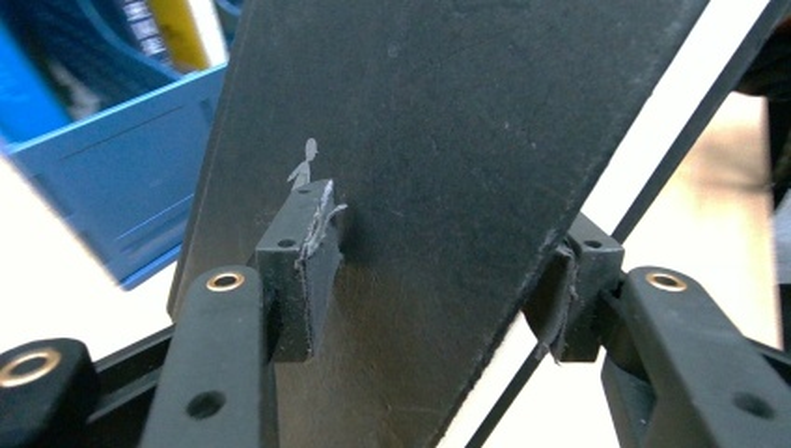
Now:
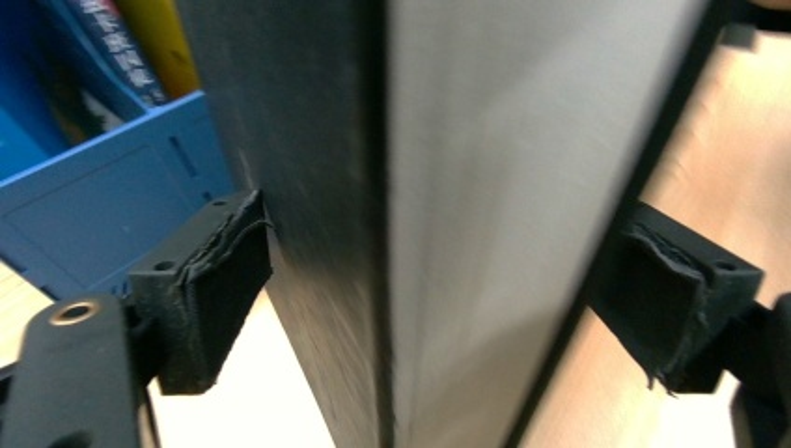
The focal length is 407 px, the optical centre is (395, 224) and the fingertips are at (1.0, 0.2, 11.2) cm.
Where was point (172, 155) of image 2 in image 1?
[203, 117]
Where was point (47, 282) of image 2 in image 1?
[87, 228]
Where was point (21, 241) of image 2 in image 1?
[70, 187]
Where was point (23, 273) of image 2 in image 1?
[67, 217]
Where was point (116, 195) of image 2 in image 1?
[153, 150]
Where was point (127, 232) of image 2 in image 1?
[158, 186]
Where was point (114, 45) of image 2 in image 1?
[133, 14]
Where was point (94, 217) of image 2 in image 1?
[132, 169]
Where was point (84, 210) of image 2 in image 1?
[125, 161]
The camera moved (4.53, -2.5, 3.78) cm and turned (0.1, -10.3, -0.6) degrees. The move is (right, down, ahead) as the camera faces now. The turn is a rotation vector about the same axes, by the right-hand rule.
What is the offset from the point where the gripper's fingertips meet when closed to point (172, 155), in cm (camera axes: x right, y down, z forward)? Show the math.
Same point in image 1: (203, 117)
Lens distortion: small
With the camera's turn undone = (203, 117) rotated by (-0.1, 10.3, 0.6) degrees = (287, 123)
Shift in x = 287 - 172 = 115 px
Pixels from centre = 287 - 395 = -108 px
Depth = (focal length × move right - pixels from centre × move ahead) / shift = (407 × 4.53 - (-108) × 3.78) / 115 = (1843.71 - (-408.24)) / 115 = 2251.95 / 115 = 19.6 cm
Right of the camera ≈ -10.9 cm
Down from the camera ≈ -3.3 cm
From the fingertips = (right, down, depth) - fingertips = (-10.9, -3.3, 19.6) - (1.0, 0.2, 11.2) = (-11.9, -3.5, 8.4) cm
If I closed now, would that point be between the fingertips? no
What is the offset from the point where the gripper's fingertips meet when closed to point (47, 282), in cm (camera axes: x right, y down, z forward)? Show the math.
Same point in image 1: (87, 228)
Lens distortion: small
With the camera's turn undone = (87, 228) rotated by (-0.1, 10.3, 0.6) degrees = (189, 226)
Shift in x = 189 - 47 = 142 px
Pixels from centre = 189 - 395 = -206 px
Depth = (focal length × move right - pixels from centre × move ahead) / shift = (407 × 4.53 - (-206) × 3.78) / 142 = (1843.71 - (-778.68)) / 142 = 2622.39 / 142 = 18.5 cm
Right of the camera ≈ -16.0 cm
Down from the camera ≈ 2.7 cm
From the fingertips = (right, down, depth) - fingertips = (-16.0, 2.7, 18.5) - (1.0, 0.2, 11.2) = (-17.0, 2.5, 7.3) cm
If I closed now, would that point be between the fingertips? no
